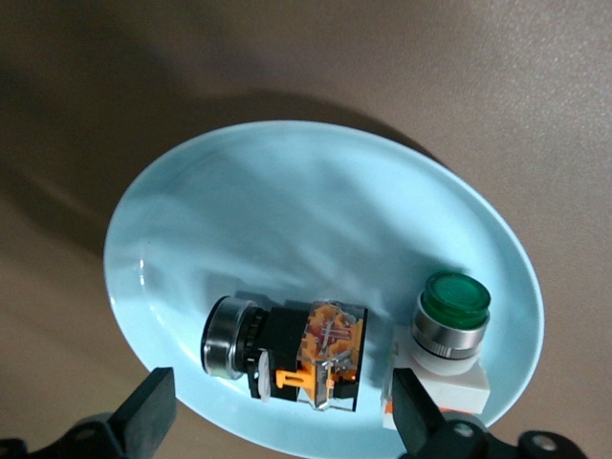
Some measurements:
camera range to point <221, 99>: 13.1 cm
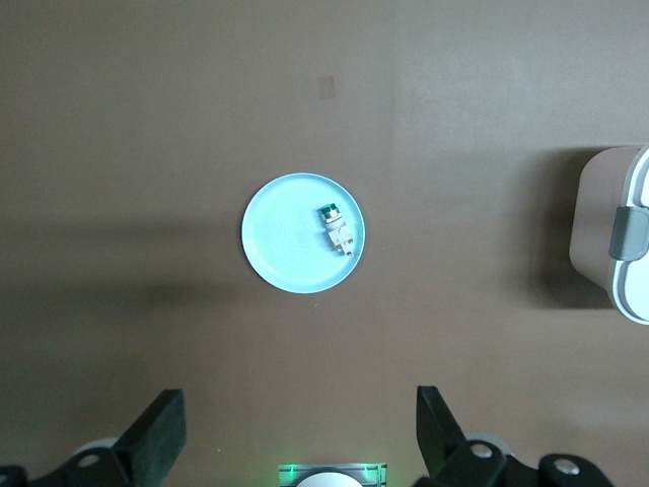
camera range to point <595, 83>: 55.7 cm
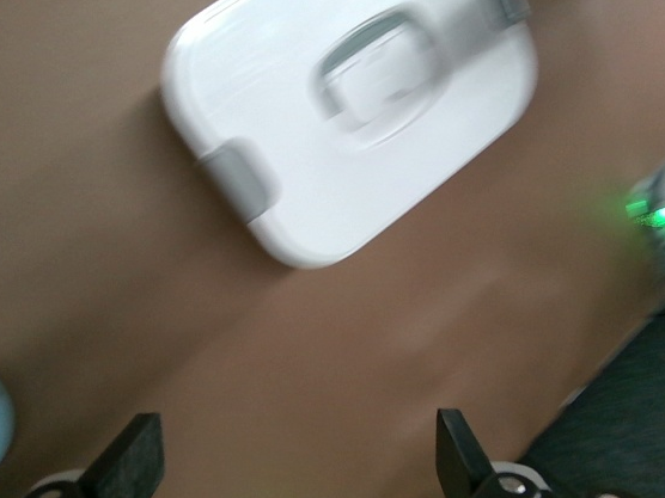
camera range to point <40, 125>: 44.5 cm
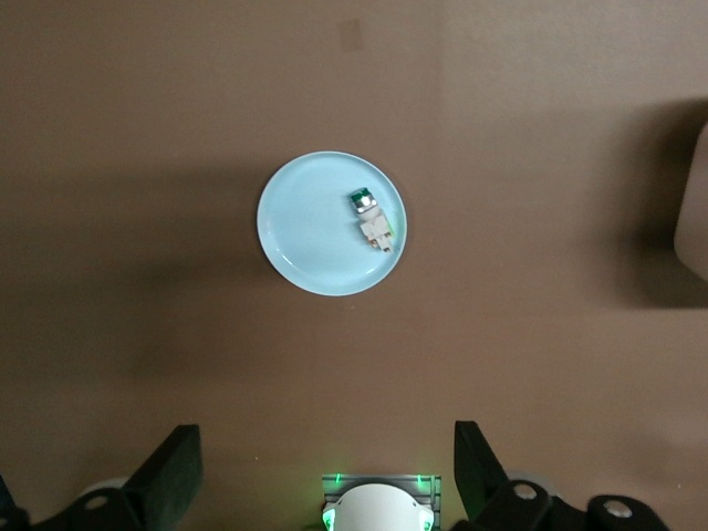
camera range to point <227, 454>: 70.3 cm
